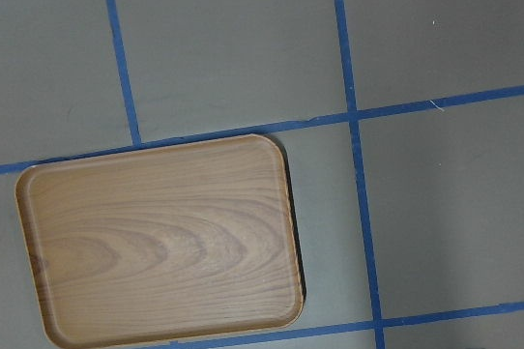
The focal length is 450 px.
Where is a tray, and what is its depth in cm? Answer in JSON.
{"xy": [156, 244], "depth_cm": 52.0}
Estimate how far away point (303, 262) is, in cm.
51.7
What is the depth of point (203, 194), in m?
0.51
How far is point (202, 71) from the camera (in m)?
0.49
